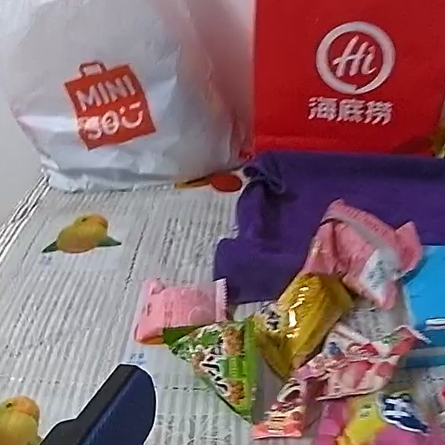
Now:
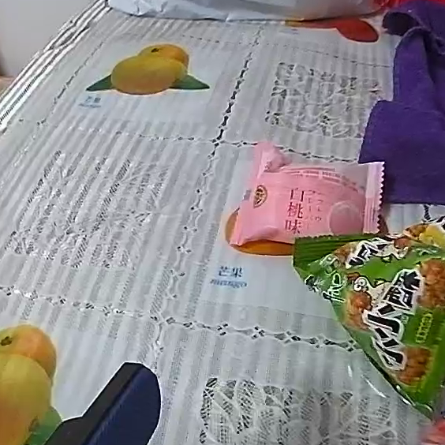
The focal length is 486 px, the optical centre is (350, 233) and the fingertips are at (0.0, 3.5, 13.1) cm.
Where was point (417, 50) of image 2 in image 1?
[256, 195]
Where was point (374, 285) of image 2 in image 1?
[206, 347]
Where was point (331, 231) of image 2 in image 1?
[190, 324]
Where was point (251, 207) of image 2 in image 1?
[145, 316]
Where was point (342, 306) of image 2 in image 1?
[191, 362]
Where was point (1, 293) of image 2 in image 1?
[3, 380]
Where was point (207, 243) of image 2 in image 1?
[124, 341]
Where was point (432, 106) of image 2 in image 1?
[258, 235]
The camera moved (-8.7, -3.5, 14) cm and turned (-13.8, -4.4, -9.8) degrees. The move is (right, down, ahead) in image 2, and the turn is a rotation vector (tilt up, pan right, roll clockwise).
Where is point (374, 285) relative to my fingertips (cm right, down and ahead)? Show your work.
In image 1: (206, 347)
Lens distortion: too large to triangulate
Depth by eye ≈ 18.7 cm
Right of the camera = (x − centre x) × depth / focal length = (374 − 350) × 18.7 / 486 = 0.9 cm
Down from the camera = (y − centre y) × depth / focal length = (285 − 233) × 18.7 / 486 = 2.0 cm
From the fingertips = (right, down, depth) − fingertips = (0.9, 2.0, 18.7) − (0.0, 3.5, 13.1) = (0.9, -1.5, 5.6) cm
If I closed now, would that point be between the fingertips? no
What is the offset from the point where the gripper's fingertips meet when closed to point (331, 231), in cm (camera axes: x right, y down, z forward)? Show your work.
In image 1: (190, 324)
Lens distortion: too large to triangulate
Depth by eye ≈ 22.5 cm
Right of the camera = (x − centre x) × depth / focal length = (331 − 350) × 22.5 / 486 = -0.9 cm
Down from the camera = (y − centre y) × depth / focal length = (231 − 233) × 22.5 / 486 = -0.1 cm
From the fingertips = (right, down, depth) − fingertips = (-0.9, -0.1, 22.5) − (0.0, 3.5, 13.1) = (-0.9, -3.6, 9.4) cm
If I closed now, would that point be between the fingertips? no
